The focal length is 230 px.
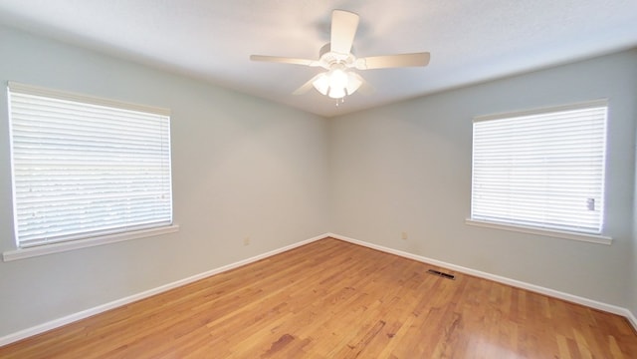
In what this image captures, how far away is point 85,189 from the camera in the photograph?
201 cm

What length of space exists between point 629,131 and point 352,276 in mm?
2949

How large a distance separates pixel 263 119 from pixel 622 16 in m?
3.40

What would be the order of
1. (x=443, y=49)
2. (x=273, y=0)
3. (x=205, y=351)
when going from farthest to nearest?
(x=443, y=49) > (x=205, y=351) > (x=273, y=0)

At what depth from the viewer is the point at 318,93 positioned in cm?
307

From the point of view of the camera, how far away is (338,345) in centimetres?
171

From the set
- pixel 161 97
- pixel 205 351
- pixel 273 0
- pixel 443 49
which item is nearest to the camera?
pixel 273 0

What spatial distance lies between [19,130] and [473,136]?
172 inches

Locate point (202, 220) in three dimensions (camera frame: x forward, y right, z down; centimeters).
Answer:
(274, -141, 50)

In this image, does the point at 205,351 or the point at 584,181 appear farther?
the point at 584,181

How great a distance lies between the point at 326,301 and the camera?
2271mm

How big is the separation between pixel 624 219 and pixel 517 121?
1.25m

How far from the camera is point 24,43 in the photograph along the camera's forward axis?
5.74 ft

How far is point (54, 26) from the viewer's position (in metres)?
1.68

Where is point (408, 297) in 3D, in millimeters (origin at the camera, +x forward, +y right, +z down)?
(2344, 938, 1228)

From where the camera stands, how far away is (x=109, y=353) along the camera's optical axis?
64.1 inches

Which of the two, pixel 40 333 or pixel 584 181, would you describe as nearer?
pixel 40 333

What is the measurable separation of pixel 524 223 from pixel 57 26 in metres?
4.61

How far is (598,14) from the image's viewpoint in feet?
4.99

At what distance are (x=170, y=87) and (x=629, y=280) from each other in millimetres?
4818

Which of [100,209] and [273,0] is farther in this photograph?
[100,209]

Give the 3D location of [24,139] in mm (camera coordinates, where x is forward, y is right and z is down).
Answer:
(1757, -2295, -315)

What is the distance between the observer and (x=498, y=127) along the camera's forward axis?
2.64 meters
